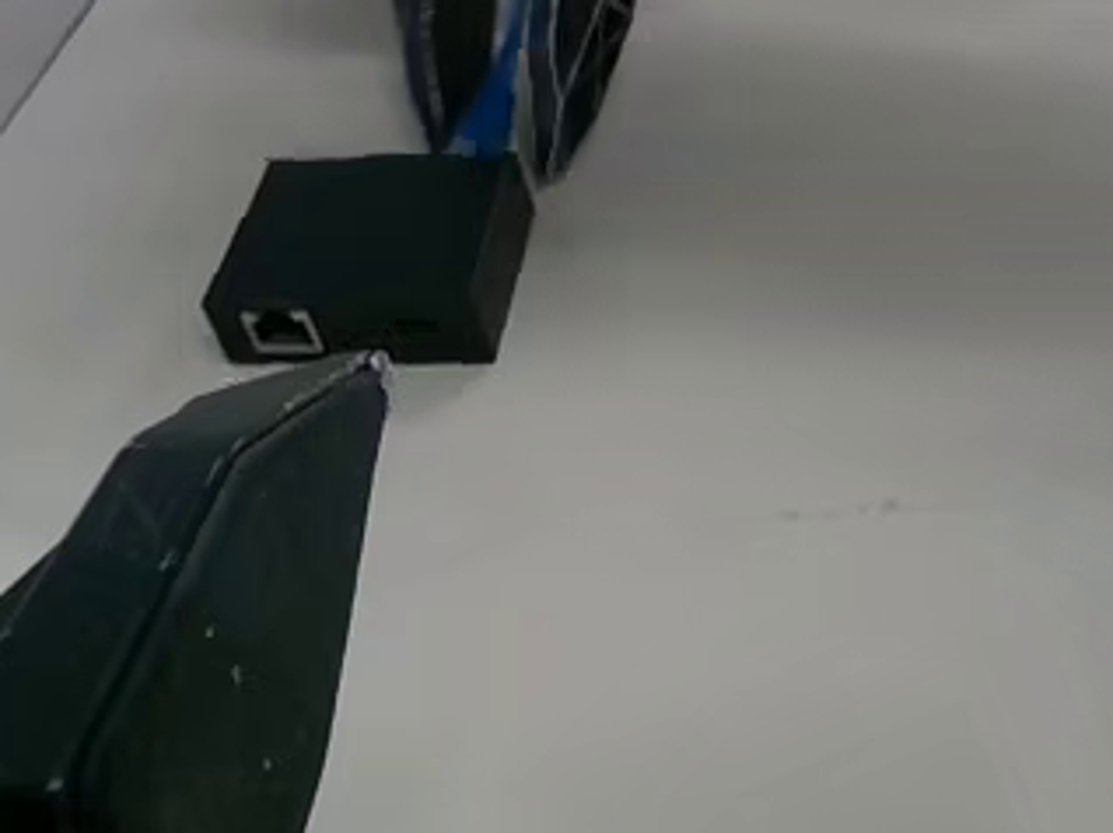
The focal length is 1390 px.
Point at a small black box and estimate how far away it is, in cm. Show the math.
Pixel: (386, 257)
Edges: (225, 259), (519, 259)
Size in the image = 519 - 225 = 294 px
True size ≈ 5.7 cm
Depth = focal length * true size / size in the image = 1390 * 5.7 / 294 = 26.9 cm
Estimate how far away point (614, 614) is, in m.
0.224
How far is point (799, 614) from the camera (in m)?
0.220
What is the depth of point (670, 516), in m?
0.237
